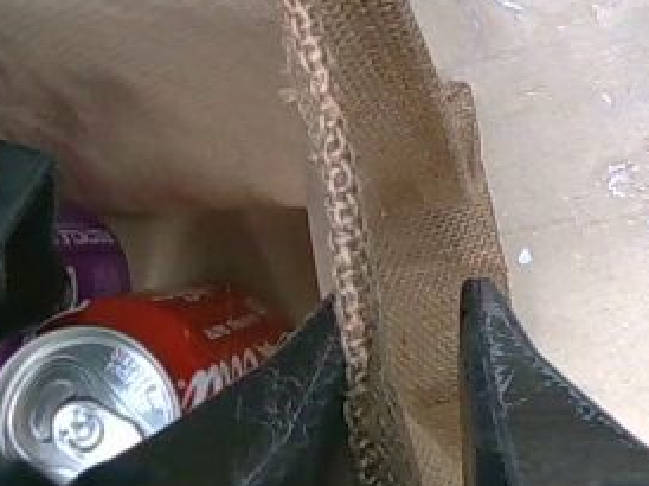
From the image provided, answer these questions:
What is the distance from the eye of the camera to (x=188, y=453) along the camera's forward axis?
85mm

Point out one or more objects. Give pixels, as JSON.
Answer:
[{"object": "canvas bag", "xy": [126, 22]}]

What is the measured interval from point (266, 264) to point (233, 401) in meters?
0.262

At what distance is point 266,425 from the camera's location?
9.2 cm

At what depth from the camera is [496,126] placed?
34.7 centimetres

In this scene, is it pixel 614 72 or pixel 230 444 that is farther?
pixel 614 72

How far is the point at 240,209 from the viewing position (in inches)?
13.87

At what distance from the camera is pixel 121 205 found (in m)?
0.351

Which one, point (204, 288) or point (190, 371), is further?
point (204, 288)

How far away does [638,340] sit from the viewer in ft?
1.111

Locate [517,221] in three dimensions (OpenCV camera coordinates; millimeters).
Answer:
(73, -8, 346)

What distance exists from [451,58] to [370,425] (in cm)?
26.0

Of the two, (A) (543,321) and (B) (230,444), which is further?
(A) (543,321)

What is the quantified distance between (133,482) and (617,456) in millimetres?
40

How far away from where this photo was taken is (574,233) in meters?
0.342

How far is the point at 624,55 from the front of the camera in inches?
13.24

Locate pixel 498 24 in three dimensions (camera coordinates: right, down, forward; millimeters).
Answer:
(67, -84, 345)
